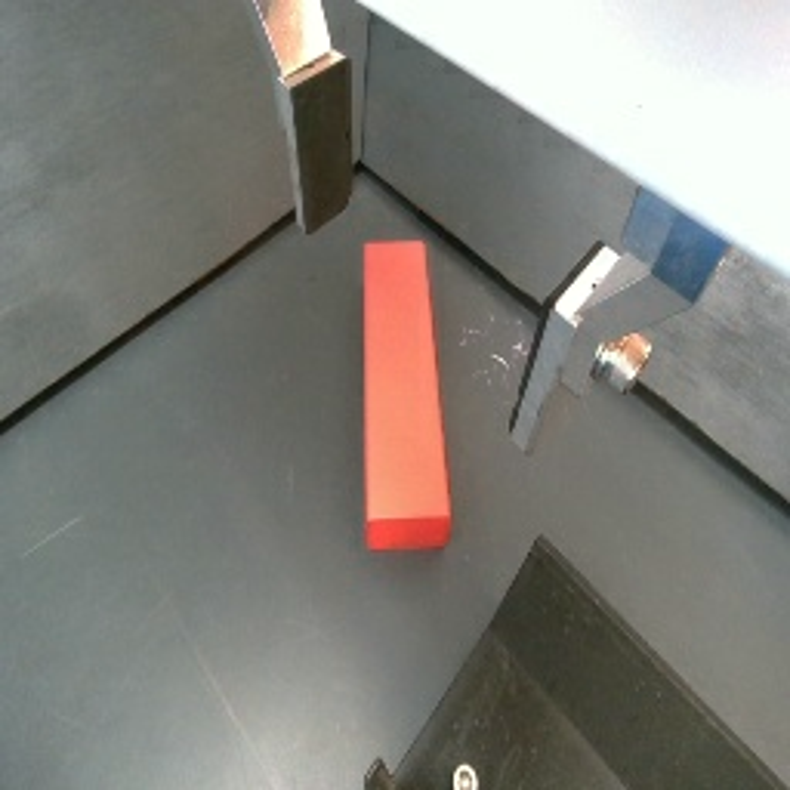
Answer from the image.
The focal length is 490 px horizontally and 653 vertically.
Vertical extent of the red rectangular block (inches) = 1.0
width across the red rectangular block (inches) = 1.6
